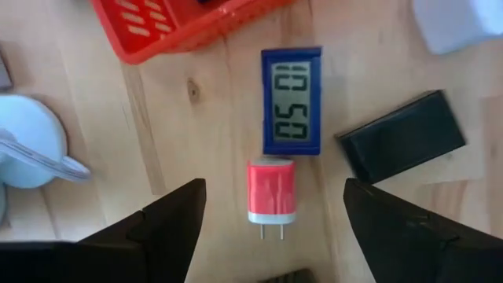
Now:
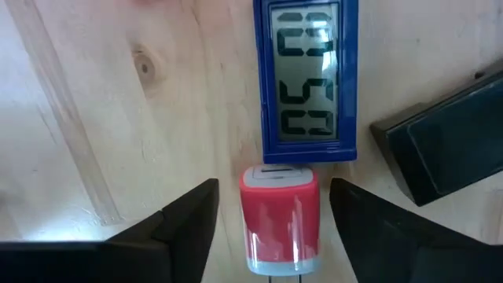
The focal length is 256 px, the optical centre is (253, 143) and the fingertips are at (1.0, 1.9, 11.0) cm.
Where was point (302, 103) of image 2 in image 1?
[288, 118]
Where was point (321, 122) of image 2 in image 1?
[299, 130]
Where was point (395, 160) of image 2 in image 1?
[346, 157]
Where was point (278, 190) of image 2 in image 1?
[270, 167]
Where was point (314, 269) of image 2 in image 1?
[292, 221]
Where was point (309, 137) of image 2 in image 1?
[292, 139]
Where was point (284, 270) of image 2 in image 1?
[272, 220]
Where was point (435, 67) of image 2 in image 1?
[374, 101]
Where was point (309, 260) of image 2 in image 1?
[288, 215]
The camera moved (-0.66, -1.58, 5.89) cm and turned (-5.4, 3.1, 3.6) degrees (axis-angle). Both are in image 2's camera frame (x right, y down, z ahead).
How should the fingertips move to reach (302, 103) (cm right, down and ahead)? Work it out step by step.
Same point in image 1: (288, 118)
Lens distortion: small
With the camera's turn undone = (288, 118) rotated by (5.4, -3.1, -3.6) degrees = (272, 92)
Disparity in x = 272 - 302 = -30 px
Pixels from centre = 272 - 253 = 19 px
Depth = (focal length * move right - pixels from centre * move ahead) / disparity = (256 * (-0.66) - 19 * 5.89) / (-30) = (-168.96 - 111.91) / (-30) = -280.87 / (-30) = 9.4 cm
Right of the camera = (x - centre x) * depth / focal length = (302 - 253) * 9.4 / 256 = 1.8 cm
Down from the camera = (y - centre y) * depth / focal length = (103 - 143) * 9.4 / 256 = -1.5 cm
Offset = (right, down, depth) - fingertips = (1.8, -1.5, 9.4) - (1.0, 1.9, 11.0) = (0.8, -3.4, -1.6) cm
Between the fingers? no
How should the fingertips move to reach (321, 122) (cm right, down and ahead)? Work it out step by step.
Same point in image 1: (299, 130)
Lens distortion: small
With the camera's turn undone = (299, 130) rotated by (5.4, -3.1, -3.6) degrees = (284, 103)
Disparity in x = 284 - 321 = -37 px
Pixels from centre = 284 - 253 = 31 px
Depth = (focal length * move right - pixels from centre * move ahead) / disparity = (256 * (-0.66) - 31 * 5.89) / (-37) = (-168.96 - 182.59) / (-37) = -351.55 / (-37) = 9.5 cm
Right of the camera = (x - centre x) * depth / focal length = (321 - 253) * 9.5 / 256 = 2.5 cm
Down from the camera = (y - centre y) * depth / focal length = (122 - 143) * 9.5 / 256 = -0.8 cm
Offset = (right, down, depth) - fingertips = (2.5, -0.8, 9.5) - (1.0, 1.9, 11.0) = (1.5, -2.7, -1.5) cm
Between the fingers? no
